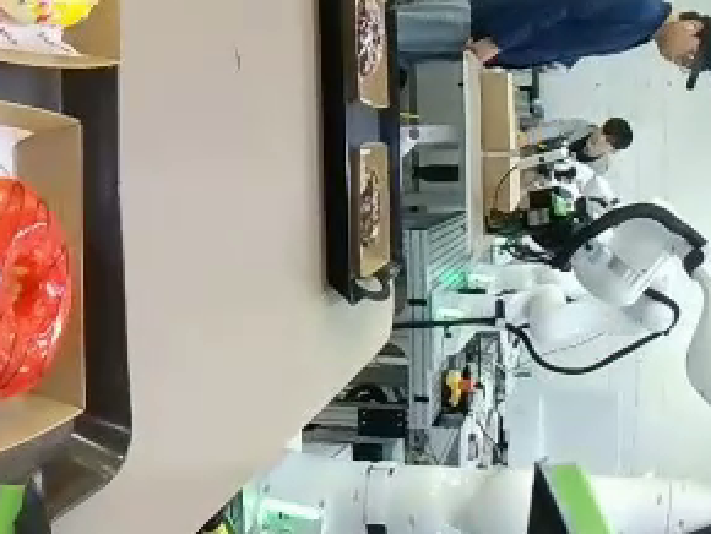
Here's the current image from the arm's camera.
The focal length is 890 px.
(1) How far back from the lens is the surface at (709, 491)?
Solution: 106.0cm.
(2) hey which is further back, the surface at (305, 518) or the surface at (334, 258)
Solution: The surface at (305, 518).
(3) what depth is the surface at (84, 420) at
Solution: 47.0cm.
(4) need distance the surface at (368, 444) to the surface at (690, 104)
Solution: 280.5cm.
